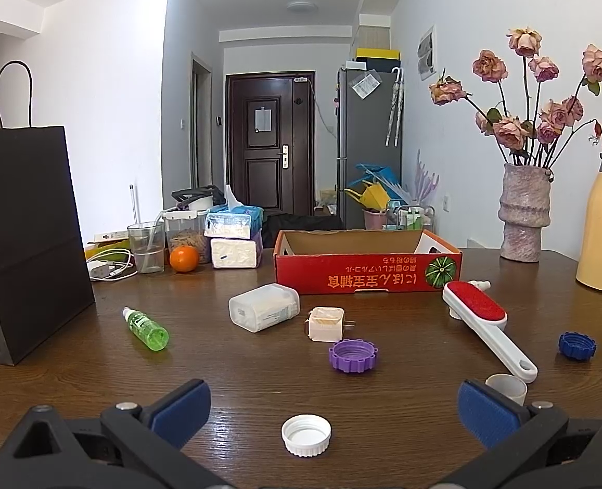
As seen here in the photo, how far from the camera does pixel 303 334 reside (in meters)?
0.515

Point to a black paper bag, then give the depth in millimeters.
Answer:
(10, 246), 437 millimeters

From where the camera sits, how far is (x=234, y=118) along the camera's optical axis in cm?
500.9

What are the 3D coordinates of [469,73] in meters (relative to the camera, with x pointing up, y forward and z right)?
(0.917, 1.754, 0.844)

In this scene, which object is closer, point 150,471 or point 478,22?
point 150,471

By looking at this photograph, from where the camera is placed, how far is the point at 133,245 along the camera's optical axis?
796mm

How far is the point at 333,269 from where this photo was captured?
0.653 meters

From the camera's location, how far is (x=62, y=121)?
2852 millimetres

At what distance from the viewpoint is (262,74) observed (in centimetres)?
485.0

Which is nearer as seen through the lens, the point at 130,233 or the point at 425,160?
the point at 130,233

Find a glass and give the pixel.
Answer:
(145,247)

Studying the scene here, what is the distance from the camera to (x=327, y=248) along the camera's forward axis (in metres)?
0.877

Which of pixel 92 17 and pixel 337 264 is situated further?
pixel 92 17

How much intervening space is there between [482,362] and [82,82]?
354.9cm

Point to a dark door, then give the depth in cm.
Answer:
(268, 145), 507.9 cm

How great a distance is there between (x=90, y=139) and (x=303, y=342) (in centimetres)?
317.4

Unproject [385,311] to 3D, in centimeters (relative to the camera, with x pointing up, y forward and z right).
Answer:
(-10.3, 58.9, 13.1)

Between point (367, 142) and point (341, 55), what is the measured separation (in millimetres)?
2107

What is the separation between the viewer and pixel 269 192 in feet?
17.087

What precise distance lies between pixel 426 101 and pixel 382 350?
252.7cm
